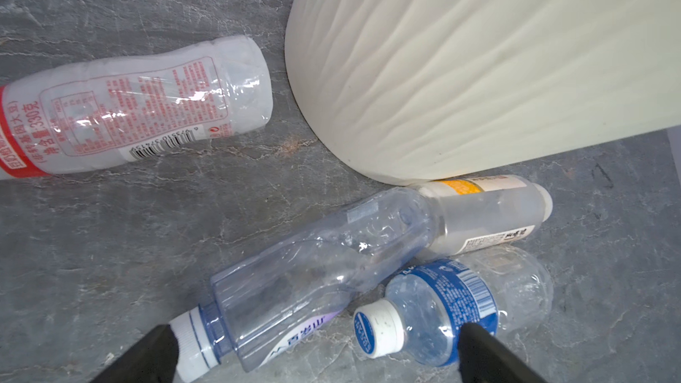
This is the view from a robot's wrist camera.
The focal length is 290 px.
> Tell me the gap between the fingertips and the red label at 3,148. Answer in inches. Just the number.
6.6
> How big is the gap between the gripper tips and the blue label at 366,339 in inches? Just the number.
4.4
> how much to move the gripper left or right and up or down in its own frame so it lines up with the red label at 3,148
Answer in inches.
5.8 left and 1.5 up
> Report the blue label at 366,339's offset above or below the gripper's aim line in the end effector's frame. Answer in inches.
3.3 down
